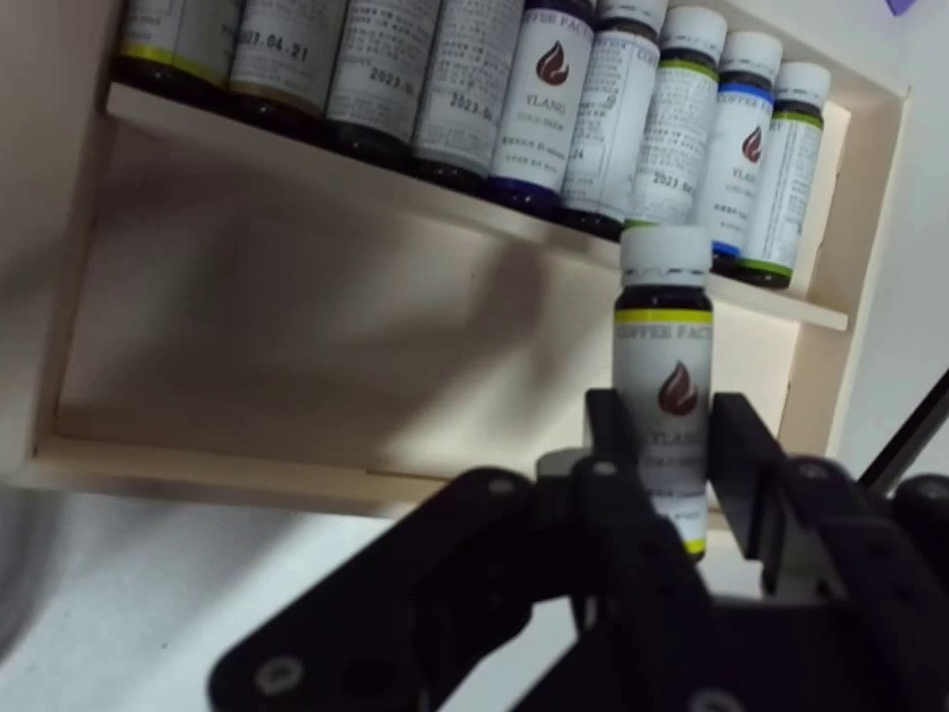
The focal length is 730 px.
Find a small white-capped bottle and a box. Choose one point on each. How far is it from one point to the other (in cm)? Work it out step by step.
Small white-capped bottle: pixel (661, 346), depth: about 16.2 cm
Box: pixel (318, 325), depth: about 20.9 cm
Offset in the image plane: about 9.1 cm
Depth offset = 20.9 - 16.2 = 4.7 cm
Total distance = sqrt(offset in the image plane^2 + depth offset^2) = sqrt(9.1^2 + 4.7^2) = 10.2 cm
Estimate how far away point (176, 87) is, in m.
0.171
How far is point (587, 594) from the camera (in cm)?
11.1
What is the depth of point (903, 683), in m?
0.073
